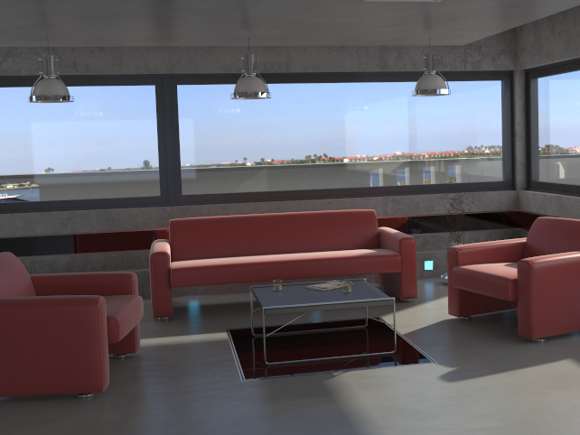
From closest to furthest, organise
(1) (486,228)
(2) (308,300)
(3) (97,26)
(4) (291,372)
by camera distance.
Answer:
(4) (291,372)
(2) (308,300)
(3) (97,26)
(1) (486,228)

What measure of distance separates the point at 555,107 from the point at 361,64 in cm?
232

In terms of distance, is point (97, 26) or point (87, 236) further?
point (87, 236)

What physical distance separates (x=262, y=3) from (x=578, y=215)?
444 cm

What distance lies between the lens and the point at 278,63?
30.3 feet

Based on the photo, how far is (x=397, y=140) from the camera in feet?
31.7

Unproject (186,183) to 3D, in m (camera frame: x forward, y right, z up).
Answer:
(9.35, -1.18, 0.39)

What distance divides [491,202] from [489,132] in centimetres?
89

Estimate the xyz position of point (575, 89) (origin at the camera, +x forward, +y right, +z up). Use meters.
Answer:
(8.61, 3.15, 1.41)

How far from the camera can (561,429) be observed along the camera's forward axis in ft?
14.4

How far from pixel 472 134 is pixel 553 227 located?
9.80 ft

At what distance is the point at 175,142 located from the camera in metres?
9.24

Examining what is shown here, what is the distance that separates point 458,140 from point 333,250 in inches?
94.3

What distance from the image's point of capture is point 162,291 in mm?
7639

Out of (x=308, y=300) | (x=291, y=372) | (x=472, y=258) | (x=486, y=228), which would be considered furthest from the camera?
(x=486, y=228)

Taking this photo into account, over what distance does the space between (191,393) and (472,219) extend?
17.4 ft

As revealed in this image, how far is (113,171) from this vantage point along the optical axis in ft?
30.2

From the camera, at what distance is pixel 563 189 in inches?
350

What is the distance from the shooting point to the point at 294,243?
8.54m

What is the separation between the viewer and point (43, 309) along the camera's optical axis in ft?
17.6

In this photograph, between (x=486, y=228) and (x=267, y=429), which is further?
(x=486, y=228)

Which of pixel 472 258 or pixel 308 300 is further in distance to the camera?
pixel 472 258

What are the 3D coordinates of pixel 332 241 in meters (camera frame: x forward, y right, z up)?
(8.59, 0.45, -0.26)
